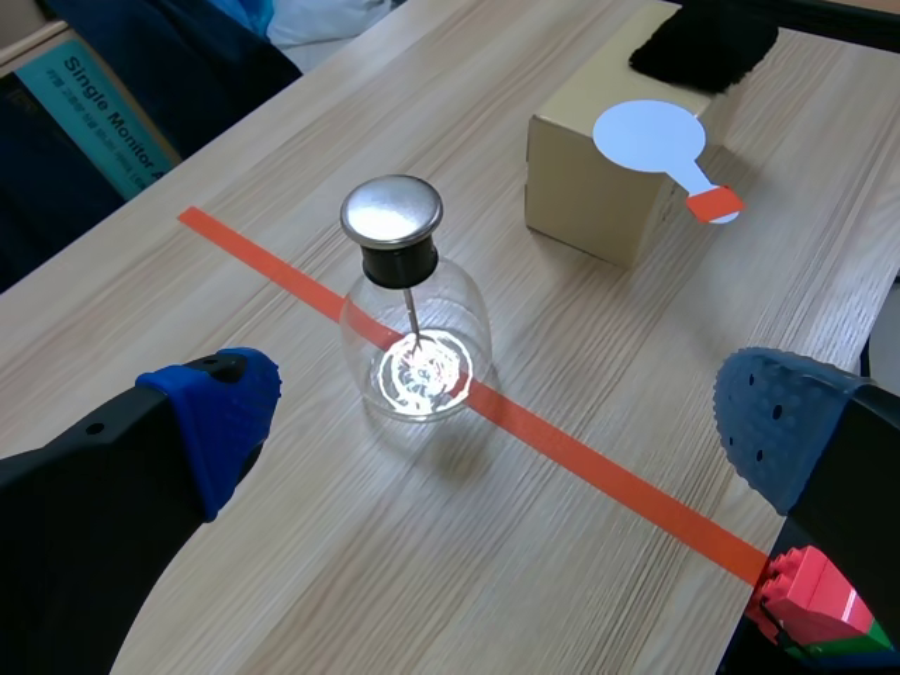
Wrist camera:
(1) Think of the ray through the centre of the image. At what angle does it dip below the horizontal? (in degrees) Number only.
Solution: 56
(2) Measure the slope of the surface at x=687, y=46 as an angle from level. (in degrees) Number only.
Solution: 7
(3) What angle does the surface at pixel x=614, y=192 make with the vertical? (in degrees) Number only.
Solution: 0
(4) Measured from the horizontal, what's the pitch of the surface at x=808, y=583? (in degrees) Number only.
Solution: 32
